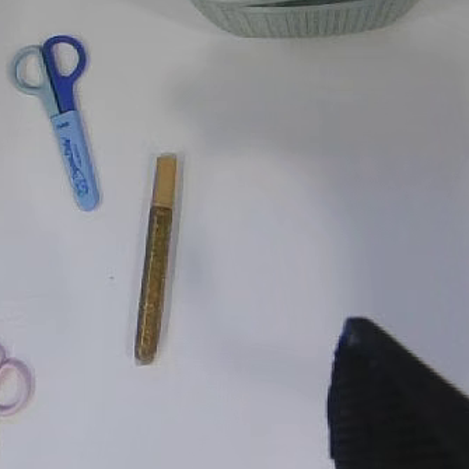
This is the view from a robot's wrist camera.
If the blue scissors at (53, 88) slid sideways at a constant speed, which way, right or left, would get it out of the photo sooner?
Left
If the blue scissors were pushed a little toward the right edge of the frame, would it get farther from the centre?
No
